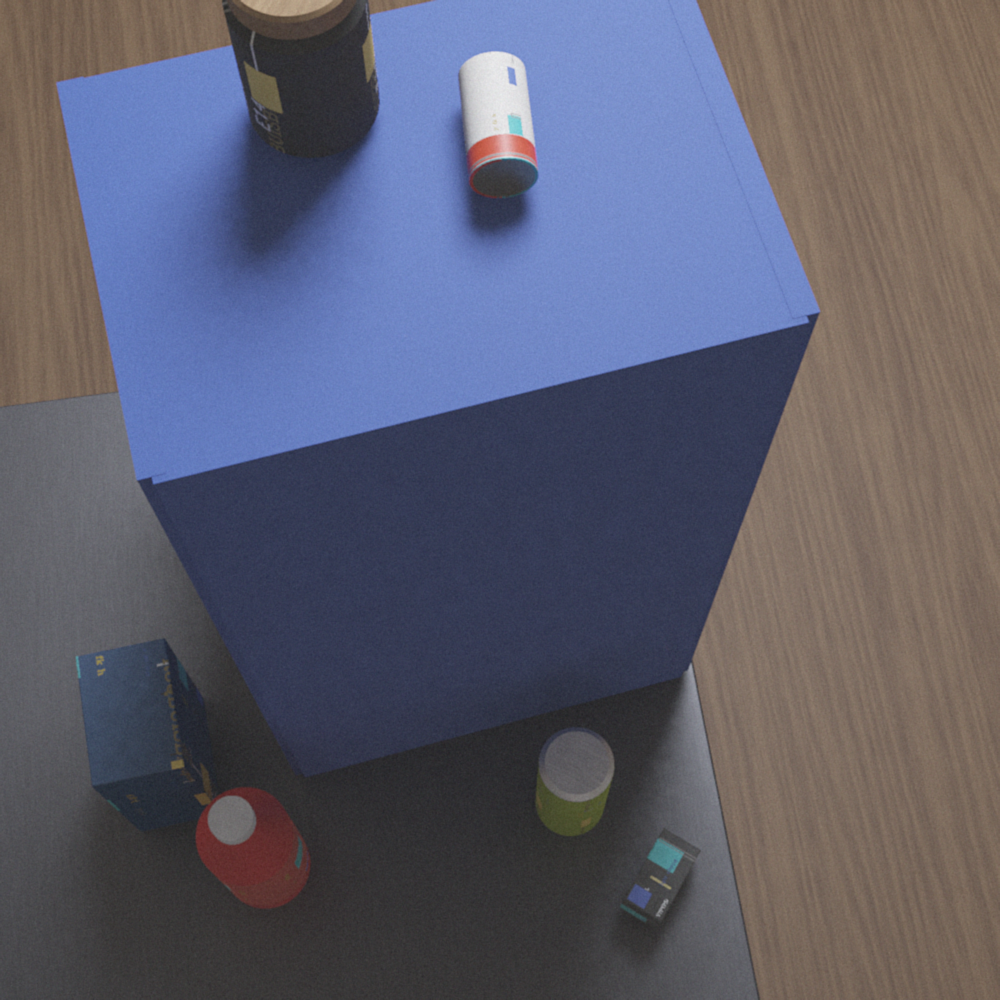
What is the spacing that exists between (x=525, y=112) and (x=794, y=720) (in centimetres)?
126.2

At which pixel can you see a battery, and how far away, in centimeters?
(497, 125), 74.5 centimeters

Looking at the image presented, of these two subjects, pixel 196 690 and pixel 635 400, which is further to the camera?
pixel 196 690

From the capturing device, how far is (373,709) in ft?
3.706

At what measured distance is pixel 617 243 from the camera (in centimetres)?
75.9

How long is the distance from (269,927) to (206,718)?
0.561 feet

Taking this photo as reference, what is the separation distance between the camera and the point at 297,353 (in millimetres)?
737

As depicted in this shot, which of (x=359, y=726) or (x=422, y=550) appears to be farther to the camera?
(x=359, y=726)

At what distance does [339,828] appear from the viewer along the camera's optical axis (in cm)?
123.4

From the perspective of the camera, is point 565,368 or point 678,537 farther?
point 678,537

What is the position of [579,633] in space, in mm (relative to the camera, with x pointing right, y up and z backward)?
(55, -92, -1096)

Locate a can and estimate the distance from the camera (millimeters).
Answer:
[573,780], 1113 millimeters

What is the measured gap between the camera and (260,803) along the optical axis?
3.602ft

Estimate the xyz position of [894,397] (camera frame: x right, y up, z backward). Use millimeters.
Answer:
(507, 132, -2052)

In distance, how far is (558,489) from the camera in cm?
84.7

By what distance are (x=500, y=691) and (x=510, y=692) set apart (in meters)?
0.013

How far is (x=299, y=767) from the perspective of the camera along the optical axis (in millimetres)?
1232

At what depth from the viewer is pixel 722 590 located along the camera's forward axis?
76.83 inches

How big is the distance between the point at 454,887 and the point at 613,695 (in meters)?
0.196
